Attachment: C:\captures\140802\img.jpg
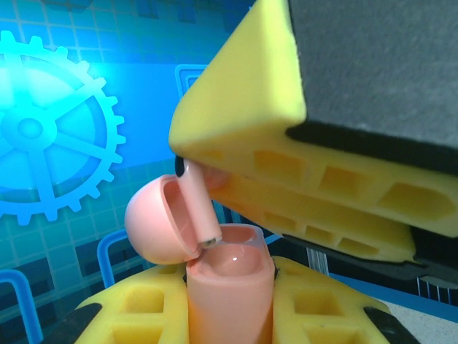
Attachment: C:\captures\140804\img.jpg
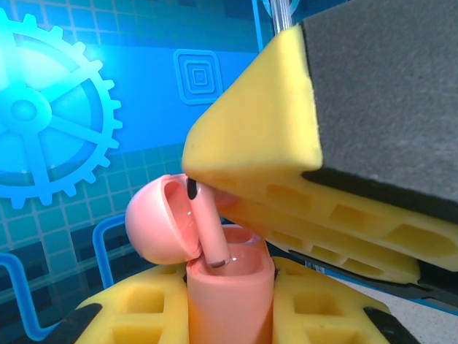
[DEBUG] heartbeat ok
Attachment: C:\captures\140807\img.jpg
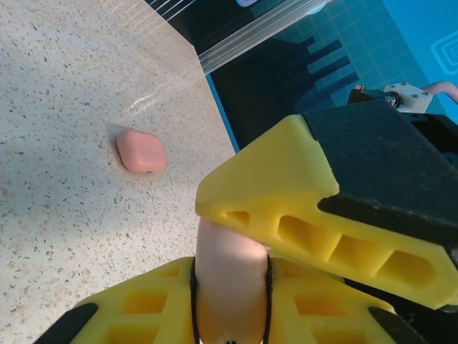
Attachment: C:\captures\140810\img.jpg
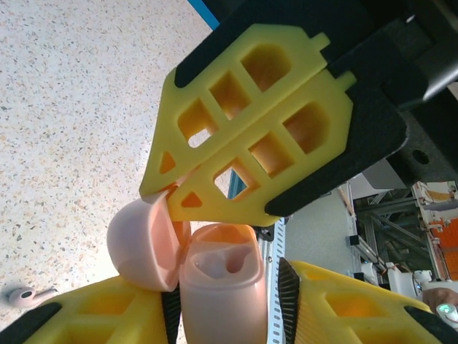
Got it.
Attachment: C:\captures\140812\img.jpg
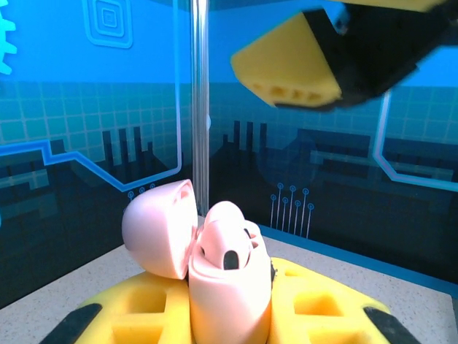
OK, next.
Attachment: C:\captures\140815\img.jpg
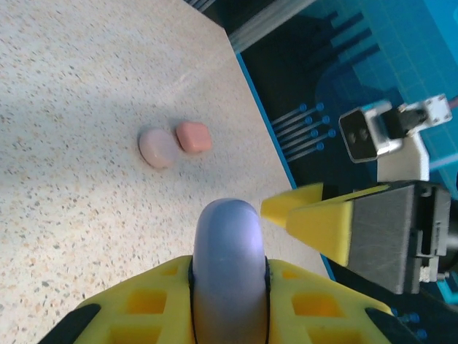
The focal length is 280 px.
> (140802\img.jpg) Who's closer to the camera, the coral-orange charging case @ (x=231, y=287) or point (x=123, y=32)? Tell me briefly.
The coral-orange charging case @ (x=231, y=287).
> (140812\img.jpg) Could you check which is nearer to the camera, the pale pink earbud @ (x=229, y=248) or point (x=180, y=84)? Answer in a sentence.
It looks like the pale pink earbud @ (x=229, y=248) is nearer.
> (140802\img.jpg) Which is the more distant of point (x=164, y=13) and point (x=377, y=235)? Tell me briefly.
Point (x=164, y=13), I'd say.
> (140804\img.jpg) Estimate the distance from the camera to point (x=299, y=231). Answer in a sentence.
It's roughly 75 millimetres from the lens.
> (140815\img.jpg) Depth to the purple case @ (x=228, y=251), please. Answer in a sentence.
It's roughly 72 millimetres from the lens.
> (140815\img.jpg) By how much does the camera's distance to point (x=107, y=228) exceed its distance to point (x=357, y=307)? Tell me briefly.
By about 187 millimetres.
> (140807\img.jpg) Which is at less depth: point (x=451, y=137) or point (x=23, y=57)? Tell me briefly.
Point (x=451, y=137), it seems.
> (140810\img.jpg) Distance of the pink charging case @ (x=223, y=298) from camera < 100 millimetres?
yes
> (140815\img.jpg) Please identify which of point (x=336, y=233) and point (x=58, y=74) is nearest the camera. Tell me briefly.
point (x=336, y=233)
